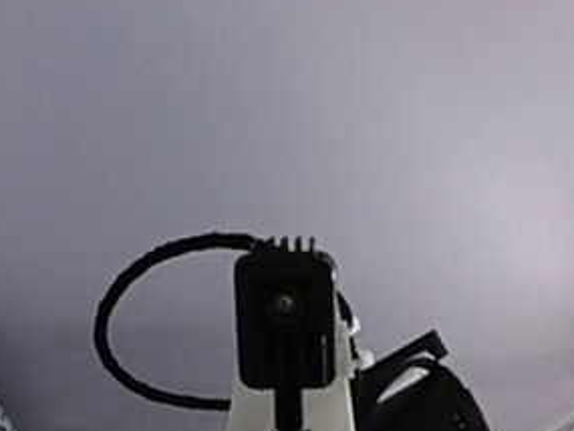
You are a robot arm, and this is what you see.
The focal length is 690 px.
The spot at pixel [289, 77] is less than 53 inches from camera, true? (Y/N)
Y
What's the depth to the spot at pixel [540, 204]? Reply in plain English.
32.4 inches.
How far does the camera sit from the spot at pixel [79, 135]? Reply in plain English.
Maybe 30.7 inches.
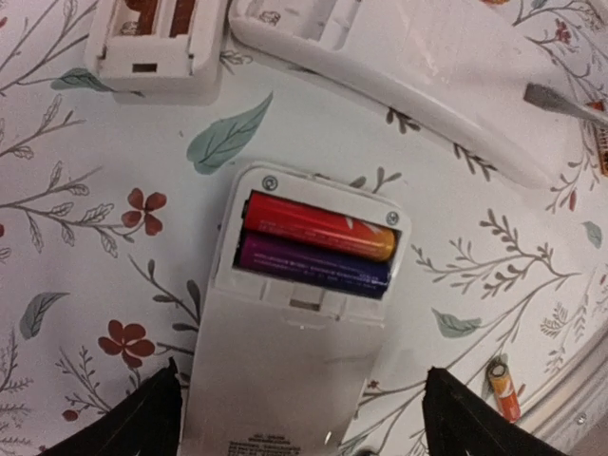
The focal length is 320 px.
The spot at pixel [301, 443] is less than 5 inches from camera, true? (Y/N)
Y
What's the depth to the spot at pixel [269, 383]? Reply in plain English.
3.4 inches.
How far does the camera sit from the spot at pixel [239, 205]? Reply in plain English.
Maybe 3.2 inches.
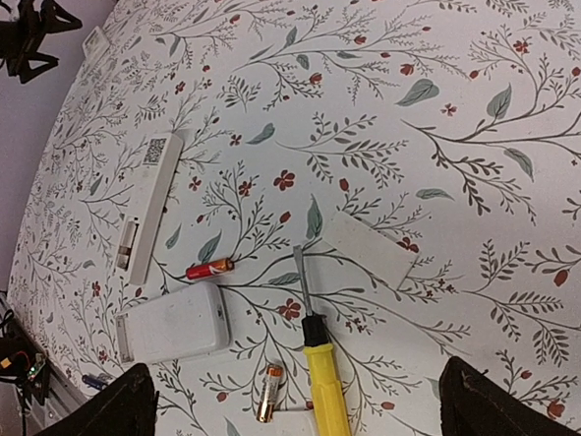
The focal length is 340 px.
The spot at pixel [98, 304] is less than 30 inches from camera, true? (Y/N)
Y
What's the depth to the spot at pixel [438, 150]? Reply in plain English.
8.1 inches.
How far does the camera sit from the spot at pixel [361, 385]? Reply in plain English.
Maybe 7.5 inches.
